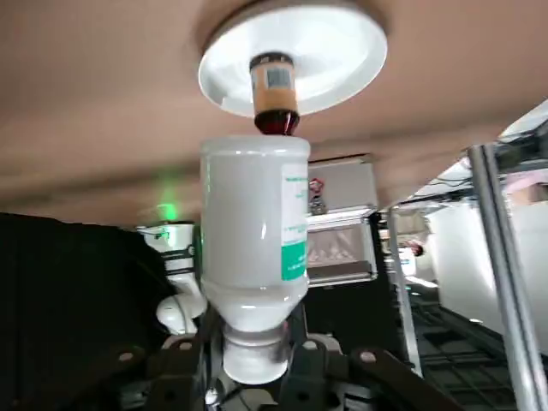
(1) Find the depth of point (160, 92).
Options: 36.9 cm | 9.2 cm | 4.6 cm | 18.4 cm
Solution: 36.9 cm
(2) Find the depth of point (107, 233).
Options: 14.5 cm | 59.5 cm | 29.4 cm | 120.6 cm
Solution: 120.6 cm
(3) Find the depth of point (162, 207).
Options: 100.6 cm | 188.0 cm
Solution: 100.6 cm
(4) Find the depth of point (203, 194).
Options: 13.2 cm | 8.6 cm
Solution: 13.2 cm
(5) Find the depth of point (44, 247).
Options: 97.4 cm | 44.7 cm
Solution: 97.4 cm
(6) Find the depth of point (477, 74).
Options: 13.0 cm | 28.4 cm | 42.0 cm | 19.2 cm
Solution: 42.0 cm
